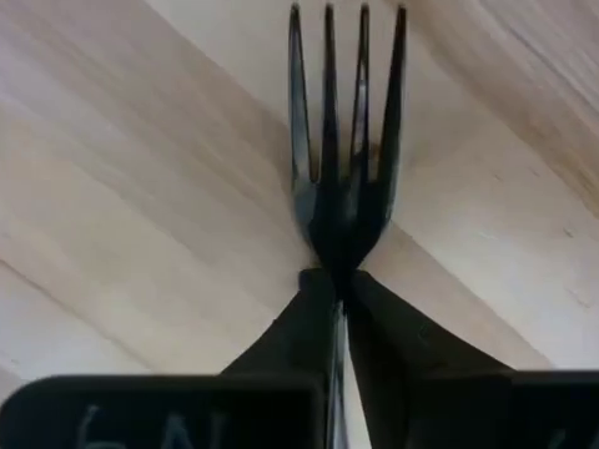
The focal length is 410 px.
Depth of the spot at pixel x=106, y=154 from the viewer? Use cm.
8.5 cm
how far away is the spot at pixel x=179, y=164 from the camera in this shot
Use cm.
8.4 cm
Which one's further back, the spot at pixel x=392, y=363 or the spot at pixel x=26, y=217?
The spot at pixel x=26, y=217
